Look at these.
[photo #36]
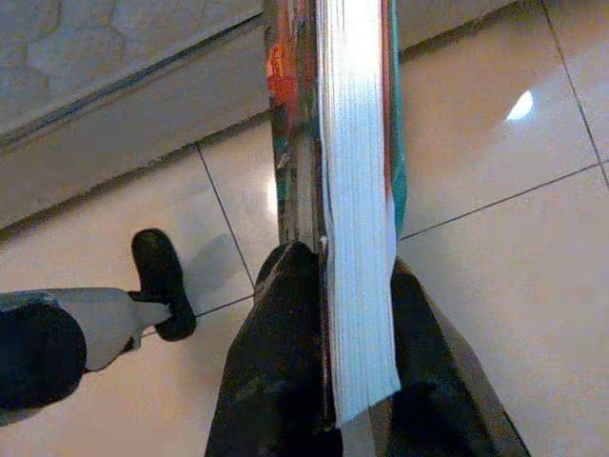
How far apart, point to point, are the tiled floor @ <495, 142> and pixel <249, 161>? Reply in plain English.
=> My estimate is 37.9 centimeters.
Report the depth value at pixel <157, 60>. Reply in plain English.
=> I'd estimate 29.1 centimeters.
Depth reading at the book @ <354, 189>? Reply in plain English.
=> 6.7 centimeters, roughly.
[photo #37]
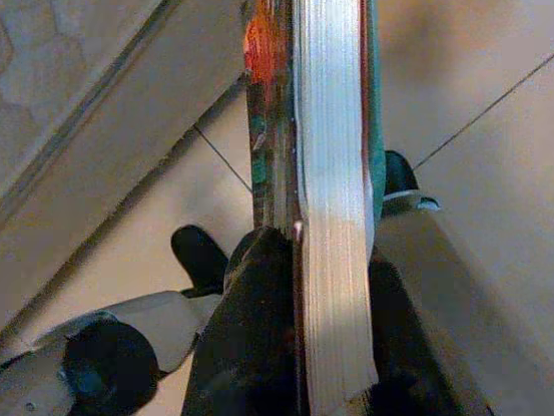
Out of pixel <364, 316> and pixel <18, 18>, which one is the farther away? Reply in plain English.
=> The farther one is pixel <18, 18>.
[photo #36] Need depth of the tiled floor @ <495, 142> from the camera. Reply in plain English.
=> Estimated at 58.4 centimeters.
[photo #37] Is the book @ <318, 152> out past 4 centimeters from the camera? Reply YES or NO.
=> YES.
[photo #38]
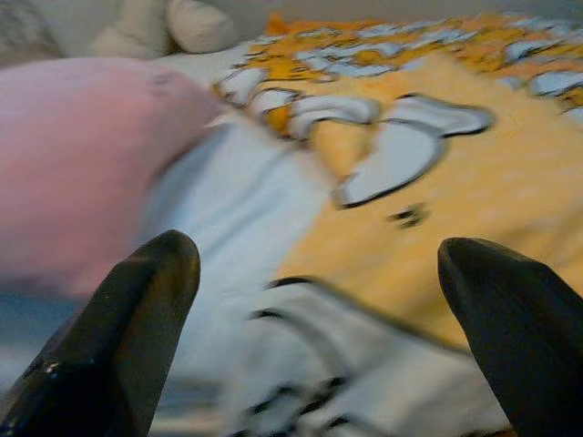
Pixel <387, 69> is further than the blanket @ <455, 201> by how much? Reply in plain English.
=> Around 48.2 centimeters, I think.
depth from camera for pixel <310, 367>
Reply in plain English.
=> Pixel <310, 367> sits about 22.4 centimeters away.
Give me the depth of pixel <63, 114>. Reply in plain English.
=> About 30.8 centimeters.
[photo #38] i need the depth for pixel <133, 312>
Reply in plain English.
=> It's about 6.4 centimeters away.
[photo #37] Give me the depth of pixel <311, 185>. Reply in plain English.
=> I'd say 7.1 centimeters.
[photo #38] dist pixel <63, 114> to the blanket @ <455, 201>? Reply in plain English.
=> About 31.8 centimeters.
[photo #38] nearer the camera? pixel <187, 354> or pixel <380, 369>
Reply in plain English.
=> Pixel <380, 369> is closest.
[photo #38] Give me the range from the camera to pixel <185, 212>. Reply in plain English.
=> It's roughly 36.1 centimeters from the lens.
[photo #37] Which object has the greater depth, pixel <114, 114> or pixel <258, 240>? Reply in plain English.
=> It would be pixel <114, 114>.
